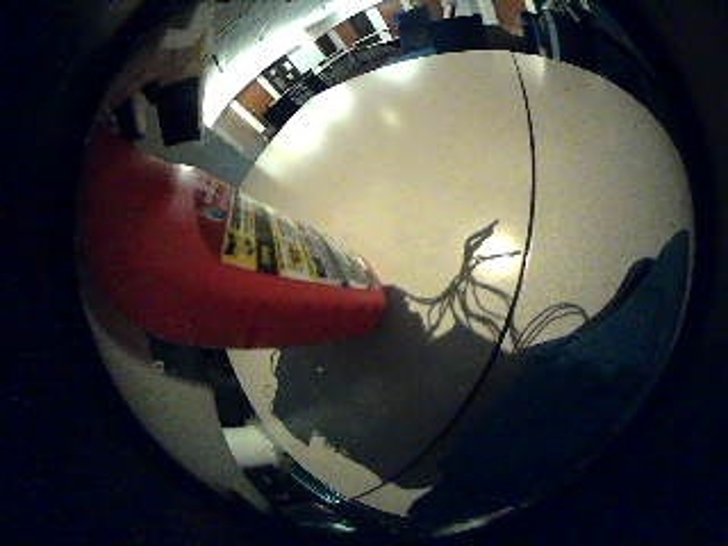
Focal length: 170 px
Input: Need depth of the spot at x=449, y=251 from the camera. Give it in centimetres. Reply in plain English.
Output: About 12.0 cm.
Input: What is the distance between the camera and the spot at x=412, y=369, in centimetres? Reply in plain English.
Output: That's 9.4 cm.
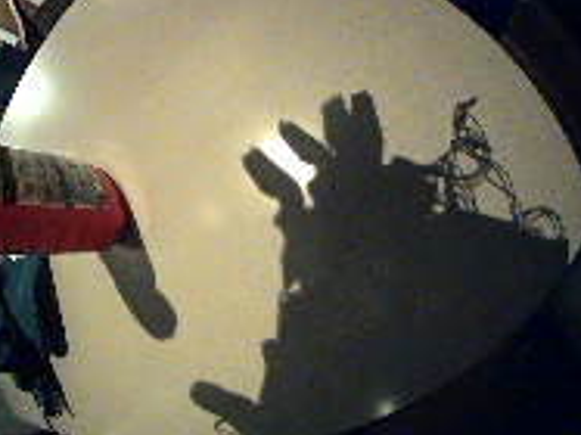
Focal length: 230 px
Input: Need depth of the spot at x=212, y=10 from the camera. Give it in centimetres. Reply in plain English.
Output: About 15.1 cm.
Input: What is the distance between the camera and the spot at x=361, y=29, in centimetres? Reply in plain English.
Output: That's 12.6 cm.
